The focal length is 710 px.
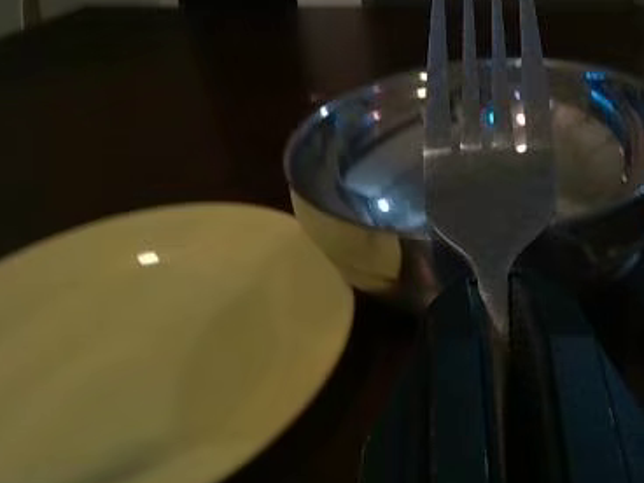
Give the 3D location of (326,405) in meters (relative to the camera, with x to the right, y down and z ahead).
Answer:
(0.002, 0.058, 0.257)

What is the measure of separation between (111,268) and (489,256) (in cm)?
28.7

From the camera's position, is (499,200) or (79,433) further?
(79,433)

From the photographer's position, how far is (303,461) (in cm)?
23.8

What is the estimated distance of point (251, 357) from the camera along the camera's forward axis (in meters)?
0.28

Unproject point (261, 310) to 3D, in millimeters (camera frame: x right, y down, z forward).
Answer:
(-25, 29, 306)

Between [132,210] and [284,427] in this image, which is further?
[132,210]

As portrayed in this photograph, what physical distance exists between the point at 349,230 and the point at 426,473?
0.583ft

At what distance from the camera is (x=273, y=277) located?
0.32 meters

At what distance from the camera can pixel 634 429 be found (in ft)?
0.23

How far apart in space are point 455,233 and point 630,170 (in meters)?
0.20

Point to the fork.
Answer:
[487,125]

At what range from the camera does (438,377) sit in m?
0.08

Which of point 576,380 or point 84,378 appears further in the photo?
point 84,378

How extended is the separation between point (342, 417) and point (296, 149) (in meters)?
0.11

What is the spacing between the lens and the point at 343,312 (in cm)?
27.5

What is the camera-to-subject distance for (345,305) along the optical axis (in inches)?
10.97

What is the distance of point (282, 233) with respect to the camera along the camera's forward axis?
0.35 meters
